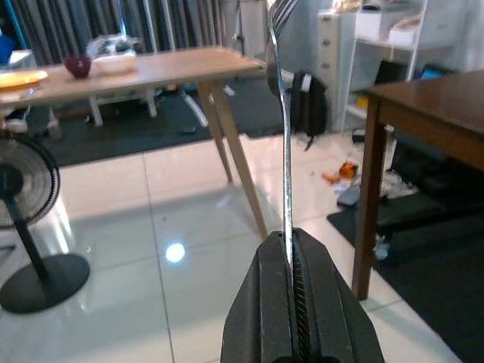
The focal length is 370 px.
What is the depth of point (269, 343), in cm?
6.9
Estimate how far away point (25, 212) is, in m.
1.144
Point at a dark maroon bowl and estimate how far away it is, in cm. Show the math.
Position in the image: (77, 65)
Edge pixels: (67, 68), (90, 66)
Apparent size = sqrt((90 - 67)^2 + (68 - 66)^2) = 23 px
Real size ≈ 7.0 cm
Depth = focal length * real size / apparent size = 370 * 7.0 / 23 = 112.6 cm
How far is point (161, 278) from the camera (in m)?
1.293
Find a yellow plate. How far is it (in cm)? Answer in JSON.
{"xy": [21, 79], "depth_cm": 115.1}
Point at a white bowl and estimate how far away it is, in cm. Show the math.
Position in the image: (118, 64)
Edge pixels: (93, 67), (134, 62)
Apparent size = sqrt((134 - 93)^2 + (67 - 62)^2) = 41 px
Real size ≈ 13.4 cm
Depth = focal length * real size / apparent size = 370 * 13.4 / 41 = 120.9 cm
